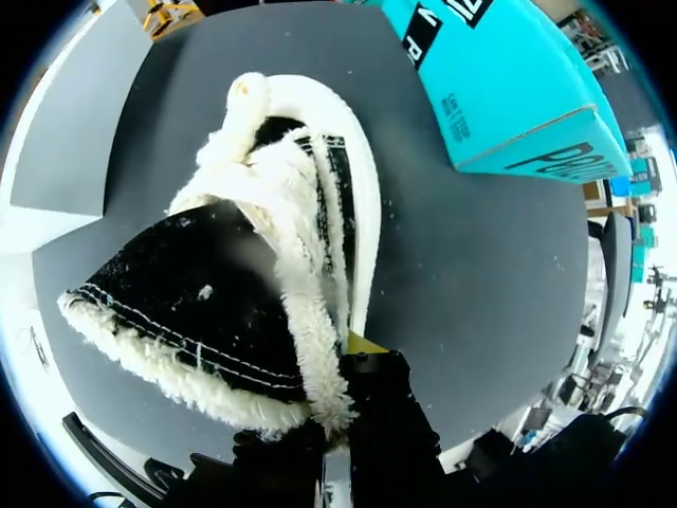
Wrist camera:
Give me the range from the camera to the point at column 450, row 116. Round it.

Looks like 16 cm.

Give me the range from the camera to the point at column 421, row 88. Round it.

Looks like 18 cm.

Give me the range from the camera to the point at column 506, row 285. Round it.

Looks like 20 cm.

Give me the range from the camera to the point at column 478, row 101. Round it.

Looks like 12 cm.

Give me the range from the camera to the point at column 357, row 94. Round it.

Looks like 17 cm.

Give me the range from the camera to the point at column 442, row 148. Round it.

Looks like 18 cm.

